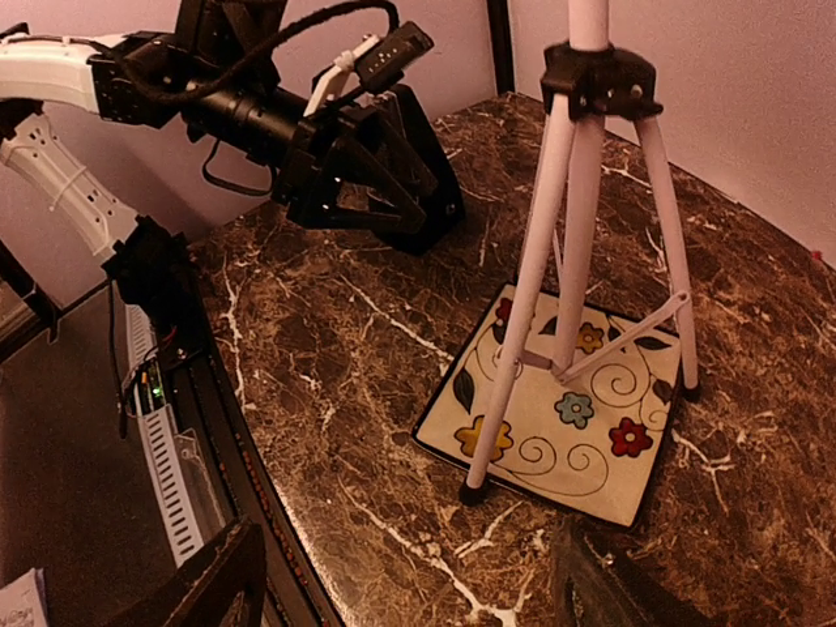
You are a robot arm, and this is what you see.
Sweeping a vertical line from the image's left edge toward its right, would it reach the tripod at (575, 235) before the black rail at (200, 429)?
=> No.
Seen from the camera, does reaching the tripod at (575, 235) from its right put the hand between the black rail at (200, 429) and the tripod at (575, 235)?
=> No.
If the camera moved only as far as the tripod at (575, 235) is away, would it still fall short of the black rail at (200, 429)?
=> Yes.
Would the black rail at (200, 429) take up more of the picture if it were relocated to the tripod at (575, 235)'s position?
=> Yes.
